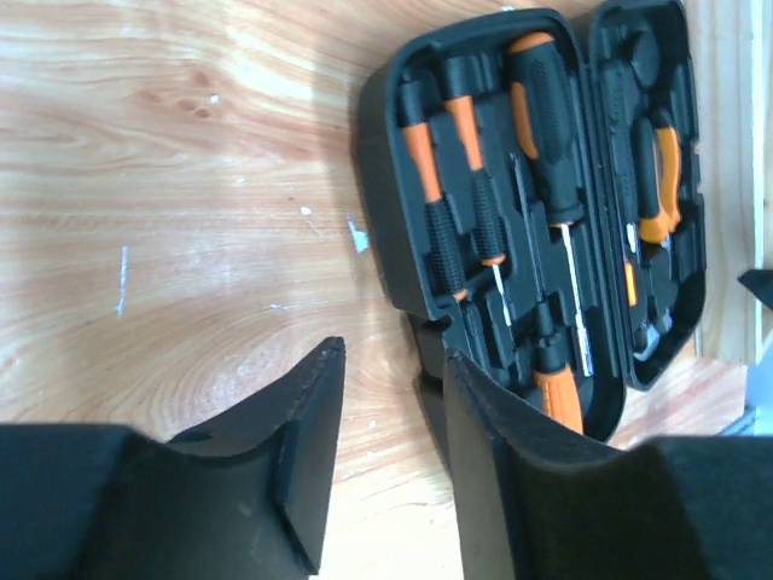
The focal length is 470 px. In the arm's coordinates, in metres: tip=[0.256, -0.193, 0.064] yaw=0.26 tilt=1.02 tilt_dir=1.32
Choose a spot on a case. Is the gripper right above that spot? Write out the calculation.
Case: pixel (621, 120)
Going straight down, the gripper lands at: (305, 333)
Gap right in the image ≈ 0.207 m
Gap up in the image ≈ 0.127 m
Image right, in the arm's axes = (cos(yaw), sin(yaw)) = (cos(0.26), sin(0.26)) = (0.966, 0.257)
Image up, in the arm's axes = (-sin(yaw), cos(yaw)) = (-0.257, 0.966)
Move = gap right * image right + gap up * image up = 0.207 * (0.966, 0.257) + 0.127 * (-0.257, 0.966) = (0.167, 0.176) m
New position = tip + move = (0.256, -0.193) + (0.167, 0.176) = (0.423, -0.017) m
Length of the move = sqrt(0.167^2 + 0.176^2) = 0.243 m
Lined up (within 0.02 m)? 0.243 >= 0.02, so no
